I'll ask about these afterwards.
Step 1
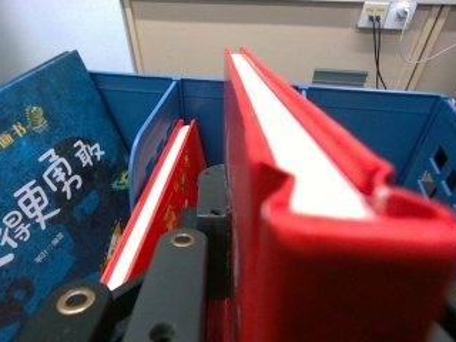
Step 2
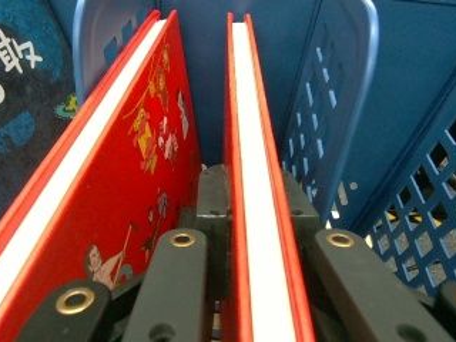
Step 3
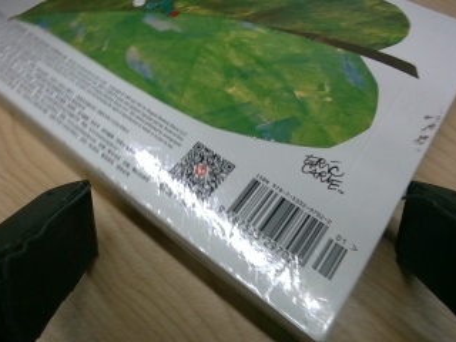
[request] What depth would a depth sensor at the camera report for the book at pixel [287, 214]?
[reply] Approximately 7.8 cm
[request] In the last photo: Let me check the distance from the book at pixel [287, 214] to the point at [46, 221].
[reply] Approximately 5.5 cm
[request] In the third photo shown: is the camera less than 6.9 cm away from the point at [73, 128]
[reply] No
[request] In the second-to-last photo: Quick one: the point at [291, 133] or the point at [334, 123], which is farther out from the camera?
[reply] The point at [291, 133]
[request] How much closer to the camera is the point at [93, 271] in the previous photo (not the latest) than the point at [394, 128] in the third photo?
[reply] 2.5 cm
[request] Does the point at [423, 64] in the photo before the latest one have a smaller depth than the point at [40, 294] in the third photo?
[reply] No
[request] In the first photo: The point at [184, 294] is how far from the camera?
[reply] Approximately 6.1 cm
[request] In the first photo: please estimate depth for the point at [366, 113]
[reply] Approximately 20.0 cm
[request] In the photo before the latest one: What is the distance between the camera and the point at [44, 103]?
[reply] Approximately 15.7 cm
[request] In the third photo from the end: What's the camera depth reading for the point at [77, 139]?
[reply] Approximately 20.2 cm
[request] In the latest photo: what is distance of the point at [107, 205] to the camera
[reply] Approximately 10.1 cm
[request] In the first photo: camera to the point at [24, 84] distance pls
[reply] Approximately 16.8 cm
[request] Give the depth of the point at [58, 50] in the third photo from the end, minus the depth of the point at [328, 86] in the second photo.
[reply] 128.0 cm
